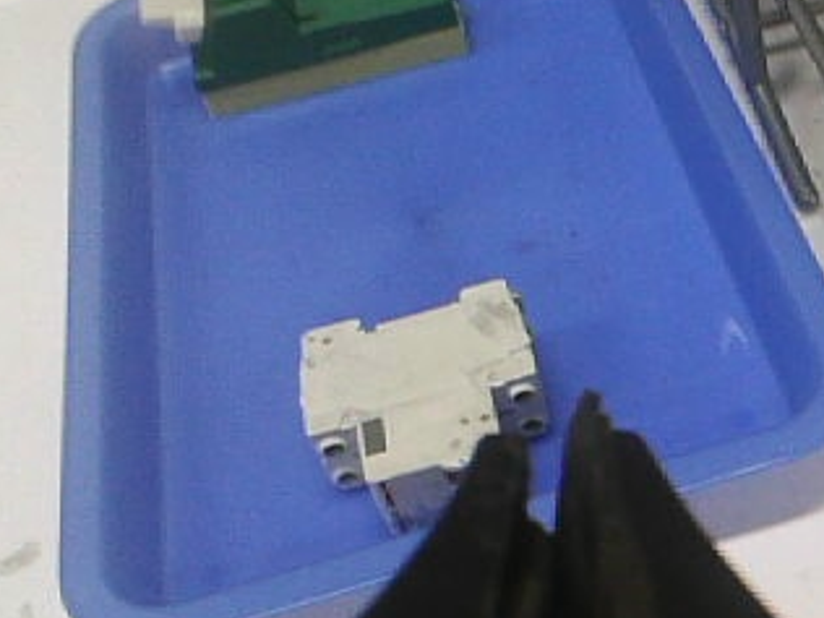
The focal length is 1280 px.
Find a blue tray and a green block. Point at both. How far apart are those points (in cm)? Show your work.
Blue tray: at (577, 160), depth ≈ 51.0 cm
Green block: at (288, 37), depth ≈ 53.9 cm
Offset in the image plane ≈ 13.2 cm
Depth offset = 53.9 − 51.0 = 2.9 cm
Total distance = √(offset in the image plane² + depth offset²) = √(13.2² + 2.9²) = 13.5 cm
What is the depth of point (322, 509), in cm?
42.2
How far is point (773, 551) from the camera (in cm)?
39.4
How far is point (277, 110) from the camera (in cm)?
55.6
